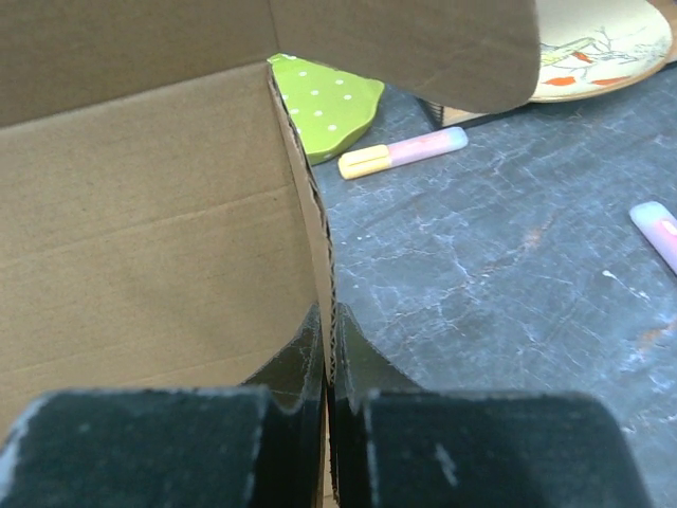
Prompt: What is the distance between the camera and pixel <415, 350>? A rough figure will do.
Response: Roughly 11 in.

Prompt: Pixel <237, 271> — depth? A rough figure will do.
Response: It's 6 in away.

Prompt: How far is pixel <556, 310> from me, looking through this camera? A rough figure will do.
Response: Maybe 11 in.

Prompt: Report the point-to-point distance between pixel <220, 219> and pixel <556, 310>. A rough figure will do.
Response: Estimated: 10 in.

